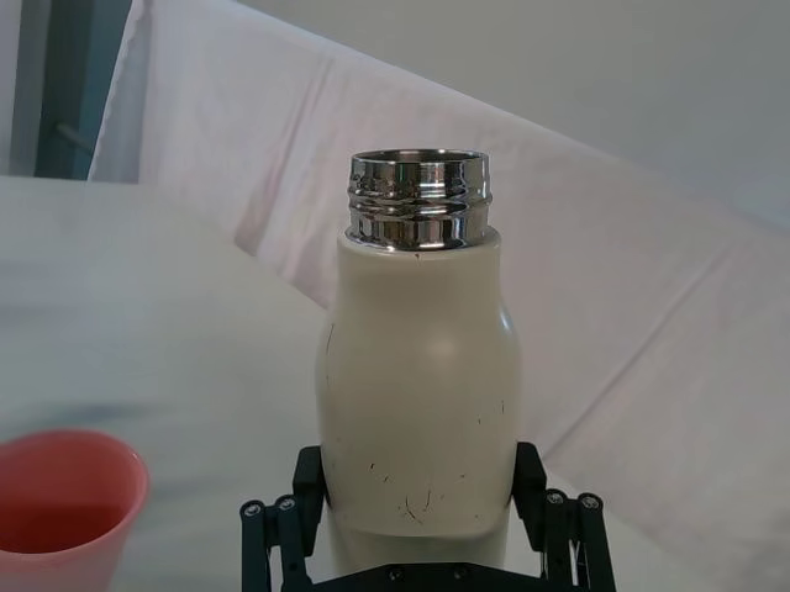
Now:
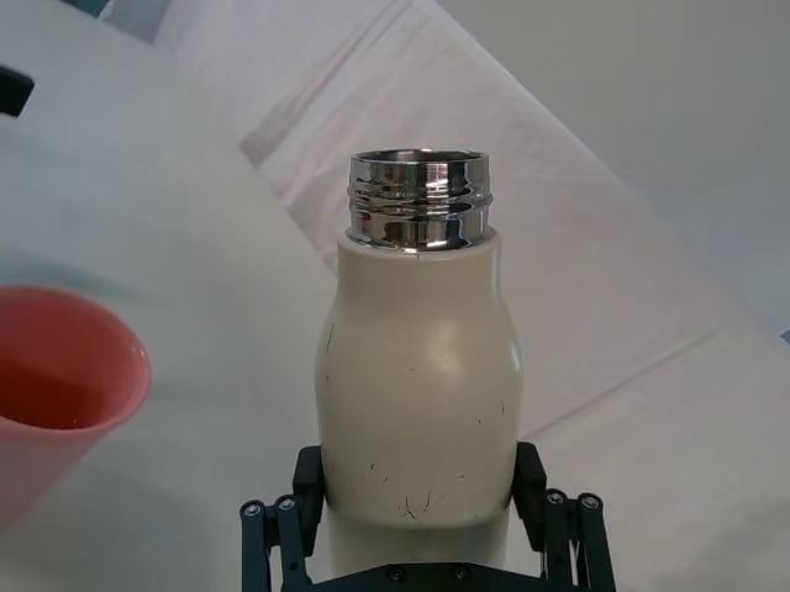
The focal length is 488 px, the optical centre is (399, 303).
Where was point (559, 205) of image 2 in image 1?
[529, 186]
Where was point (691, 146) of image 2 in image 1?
[646, 80]
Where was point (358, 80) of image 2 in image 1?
[313, 143]
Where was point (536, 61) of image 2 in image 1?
[469, 61]
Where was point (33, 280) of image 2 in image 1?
[64, 422]
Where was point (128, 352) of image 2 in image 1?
[126, 461]
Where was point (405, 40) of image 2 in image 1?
[340, 92]
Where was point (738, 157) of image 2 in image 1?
[697, 72]
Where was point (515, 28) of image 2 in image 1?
[439, 41]
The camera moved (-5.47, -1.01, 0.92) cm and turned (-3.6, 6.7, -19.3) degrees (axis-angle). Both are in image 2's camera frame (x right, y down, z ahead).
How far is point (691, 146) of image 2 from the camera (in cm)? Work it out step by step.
In image 1: (646, 80)
Lens distortion: small
Corrected for the turn = (646, 80) rotated by (3.6, -6.7, 19.3) degrees = (645, 140)
Disparity in x = 645 − 691 = -46 px
Pixels from centre = 645 − 399 = 246 px
Depth = (focal length × move right − pixels from centre × move ahead) / disparity = (488 × (-5.47) − 246 × 0.92) / (-46) = (-2669.36 − 226.32) / (-46) = -2895.68 / (-46) = 62.9 cm
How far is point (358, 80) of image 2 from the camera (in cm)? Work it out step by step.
In image 1: (313, 143)
Lens distortion: small
Corrected for the turn = (313, 143) rotated by (3.6, -6.7, 19.3) degrees = (317, 75)
Disparity in x = 317 − 358 = -41 px
Pixels from centre = 317 − 399 = -82 px
Depth = (focal length × move right − pixels from centre × move ahead) / disparity = (488 × (-5.47) − (-82) × 0.92) / (-41) = (-2669.36 − (-75.44)) / (-41) = -2593.92 / (-41) = 63.3 cm
